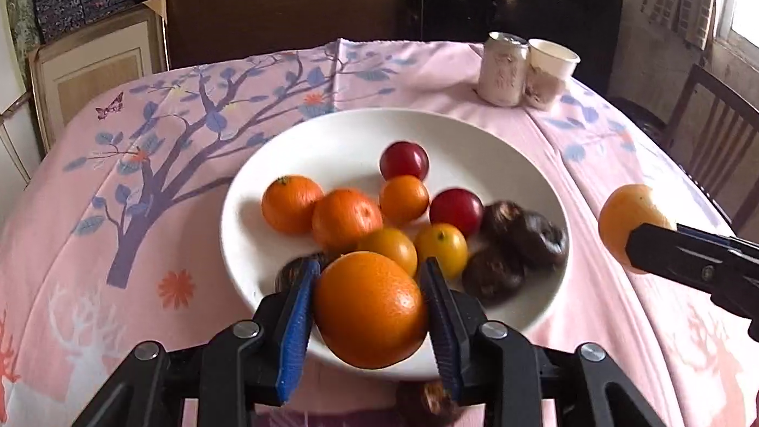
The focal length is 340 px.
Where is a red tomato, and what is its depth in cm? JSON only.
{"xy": [459, 207], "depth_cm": 22.5}
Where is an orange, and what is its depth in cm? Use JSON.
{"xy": [368, 308], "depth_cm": 9.4}
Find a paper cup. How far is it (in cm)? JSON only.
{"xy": [553, 62], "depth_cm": 36.2}
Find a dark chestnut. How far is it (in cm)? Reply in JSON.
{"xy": [489, 277], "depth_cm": 19.3}
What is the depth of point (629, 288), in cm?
20.5
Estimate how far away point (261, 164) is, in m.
0.269
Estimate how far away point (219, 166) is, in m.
0.312
